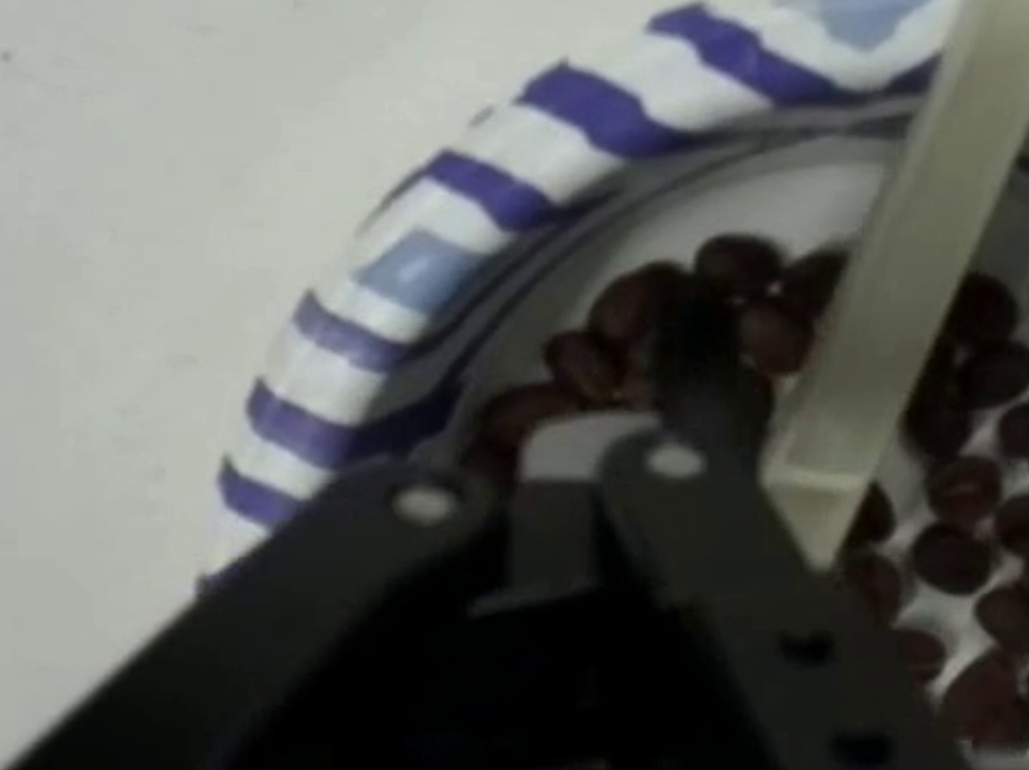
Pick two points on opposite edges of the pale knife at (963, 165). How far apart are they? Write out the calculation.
True span ~ 1.1 cm
Opposite edges: (906, 139), (1006, 185)
Span in pixels = sqrt((1006 - 906)**2 + (185 - 139)**2) = 110 px
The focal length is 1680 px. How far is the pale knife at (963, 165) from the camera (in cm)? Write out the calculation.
Distance = focal length * true span / span in pixels = 1680 * 1.1 / 110 = 16.8 cm
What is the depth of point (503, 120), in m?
0.16
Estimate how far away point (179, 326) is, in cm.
20.3
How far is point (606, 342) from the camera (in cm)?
20.0
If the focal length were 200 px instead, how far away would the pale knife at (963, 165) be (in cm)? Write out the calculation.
Distance = focal length * true span / span in pixels = 200 * 1.1 / 110 = 2.0 cm
